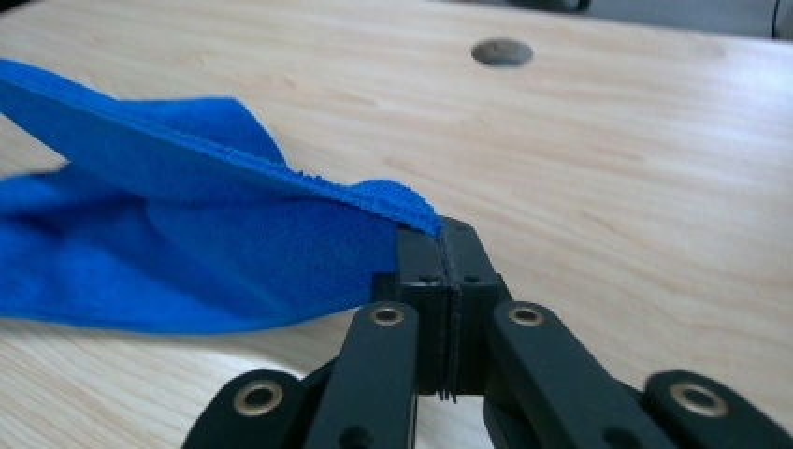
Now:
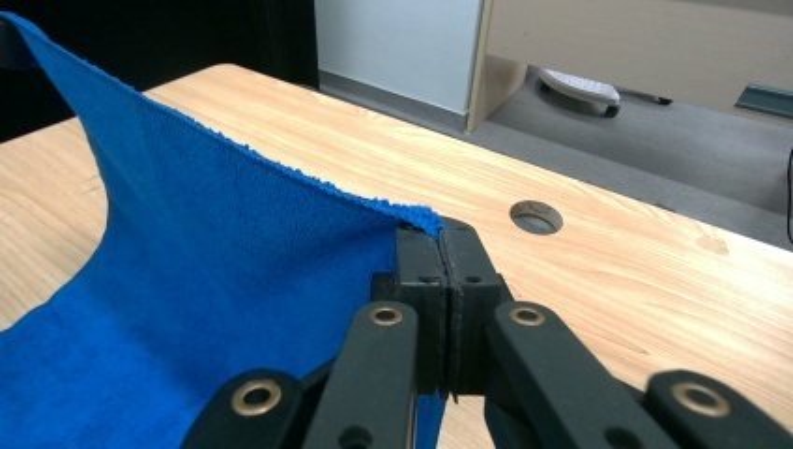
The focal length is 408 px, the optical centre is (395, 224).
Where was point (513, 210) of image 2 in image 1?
[475, 52]
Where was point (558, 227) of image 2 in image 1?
[528, 59]
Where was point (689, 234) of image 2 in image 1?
[679, 45]
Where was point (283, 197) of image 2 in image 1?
moved
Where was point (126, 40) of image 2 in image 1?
out of view
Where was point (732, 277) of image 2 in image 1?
[731, 76]
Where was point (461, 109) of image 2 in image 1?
hidden
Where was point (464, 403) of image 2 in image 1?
hidden
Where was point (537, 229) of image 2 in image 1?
[505, 63]
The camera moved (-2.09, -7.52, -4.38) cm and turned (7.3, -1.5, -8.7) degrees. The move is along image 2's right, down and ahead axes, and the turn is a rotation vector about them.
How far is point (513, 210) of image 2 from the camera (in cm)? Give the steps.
Same point in image 1: (475, 52)
Lens distortion: small
Without the rotation = (475, 52) rotated by (-7.3, 1.5, 8.7) degrees = (503, 123)
Shift in y = 123 - 210 = -87 px
Pixels from centre = 123 - 224 = -101 px
Depth = (focal length * move down - pixels from centre * move ahead) / shift = (408 * (-7.52) - (-101) * (-4.38)) / (-87) = (-3068.16 - 442.38) / (-87) = -3510.54 / (-87) = 40.4 cm
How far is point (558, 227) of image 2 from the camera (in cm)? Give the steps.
Same point in image 1: (528, 59)
Lens distortion: small
Without the rotation = (528, 59) rotated by (-7.3, 1.5, 8.7) degrees = (553, 137)
Shift in y = 137 - 227 = -90 px
Pixels from centre = 137 - 224 = -87 px
Depth = (focal length * move down - pixels from centre * move ahead) / shift = (408 * (-7.52) - (-87) * (-4.38)) / (-90) = (-3068.16 - 381.06) / (-90) = -3449.22 / (-90) = 38.3 cm
